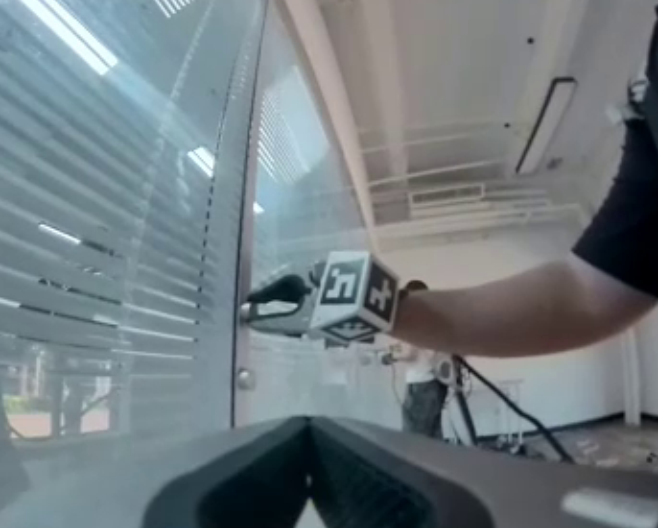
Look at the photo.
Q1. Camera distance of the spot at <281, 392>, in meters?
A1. 0.506 meters

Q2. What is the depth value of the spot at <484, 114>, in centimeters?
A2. 273.0 centimeters

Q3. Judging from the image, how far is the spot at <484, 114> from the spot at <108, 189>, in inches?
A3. 136.1 inches

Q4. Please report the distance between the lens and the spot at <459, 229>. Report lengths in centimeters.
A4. 340.4 centimeters

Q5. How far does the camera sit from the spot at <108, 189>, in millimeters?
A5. 222 millimeters

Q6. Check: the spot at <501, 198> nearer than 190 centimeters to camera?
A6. nope

